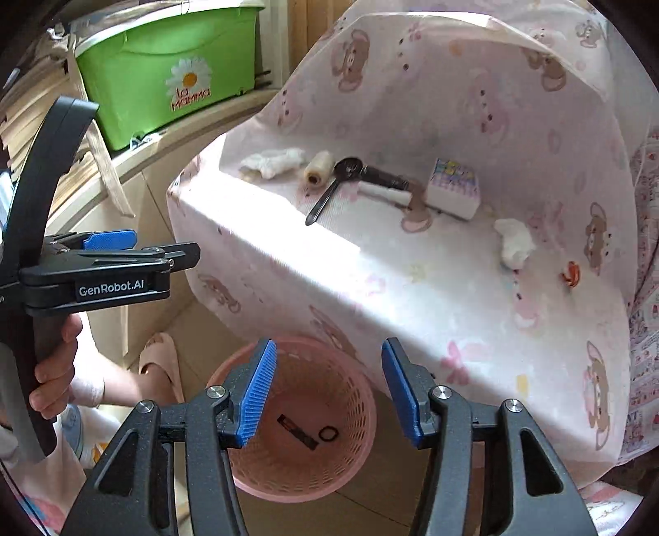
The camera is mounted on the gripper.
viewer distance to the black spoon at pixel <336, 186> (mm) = 237
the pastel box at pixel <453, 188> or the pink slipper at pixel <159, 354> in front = pastel box
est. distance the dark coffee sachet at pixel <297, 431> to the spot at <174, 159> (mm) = 617
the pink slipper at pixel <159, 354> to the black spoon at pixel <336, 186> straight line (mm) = 557
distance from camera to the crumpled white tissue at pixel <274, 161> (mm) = 252
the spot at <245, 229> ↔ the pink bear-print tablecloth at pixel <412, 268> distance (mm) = 139
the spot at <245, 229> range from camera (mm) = 204
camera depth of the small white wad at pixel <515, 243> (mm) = 178
